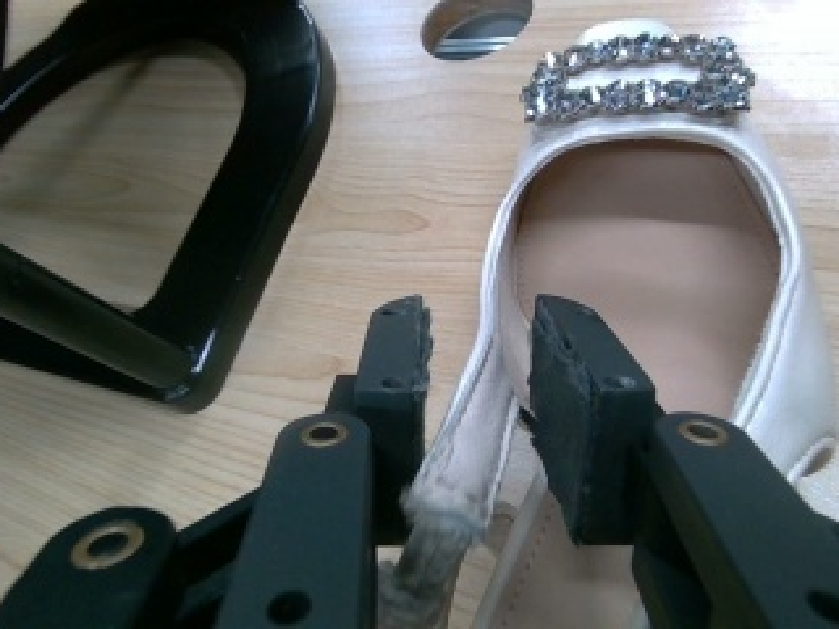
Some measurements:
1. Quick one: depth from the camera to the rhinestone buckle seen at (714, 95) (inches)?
5.0in
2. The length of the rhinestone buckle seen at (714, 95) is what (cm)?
5.3cm
